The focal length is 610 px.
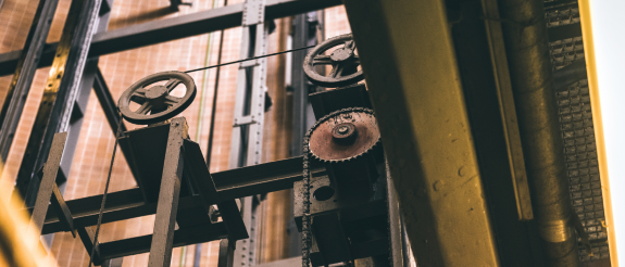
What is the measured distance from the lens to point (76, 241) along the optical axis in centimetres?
976

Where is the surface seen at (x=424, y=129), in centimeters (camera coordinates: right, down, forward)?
(54, -2, 293)

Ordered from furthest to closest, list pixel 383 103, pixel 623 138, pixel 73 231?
pixel 73 231, pixel 383 103, pixel 623 138

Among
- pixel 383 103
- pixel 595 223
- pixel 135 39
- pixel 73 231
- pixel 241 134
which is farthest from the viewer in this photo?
pixel 135 39

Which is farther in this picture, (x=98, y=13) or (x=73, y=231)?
(x=98, y=13)

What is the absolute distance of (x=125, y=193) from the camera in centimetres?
537

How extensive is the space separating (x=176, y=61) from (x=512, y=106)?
9600 millimetres

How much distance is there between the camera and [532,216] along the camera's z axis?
335cm

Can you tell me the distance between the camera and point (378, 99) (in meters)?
2.85

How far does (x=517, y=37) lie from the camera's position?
2.68 metres

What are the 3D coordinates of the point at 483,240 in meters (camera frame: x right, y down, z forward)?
(0.93, 0.59, 3.33)

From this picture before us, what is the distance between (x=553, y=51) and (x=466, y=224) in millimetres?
1169

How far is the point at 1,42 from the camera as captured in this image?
11198 mm

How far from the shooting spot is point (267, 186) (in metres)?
5.16

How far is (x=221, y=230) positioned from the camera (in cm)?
546

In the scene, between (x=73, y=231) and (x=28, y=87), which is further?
(x=28, y=87)

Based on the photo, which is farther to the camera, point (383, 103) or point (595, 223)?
point (595, 223)

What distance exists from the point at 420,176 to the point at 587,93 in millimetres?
1131

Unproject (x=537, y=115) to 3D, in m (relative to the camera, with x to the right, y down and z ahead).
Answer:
(1.08, -0.09, 2.91)

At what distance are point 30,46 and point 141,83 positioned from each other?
4.66m

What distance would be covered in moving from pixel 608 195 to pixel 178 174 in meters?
3.00

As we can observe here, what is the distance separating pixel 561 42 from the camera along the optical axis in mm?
3473

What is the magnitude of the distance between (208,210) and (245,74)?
13.3 ft
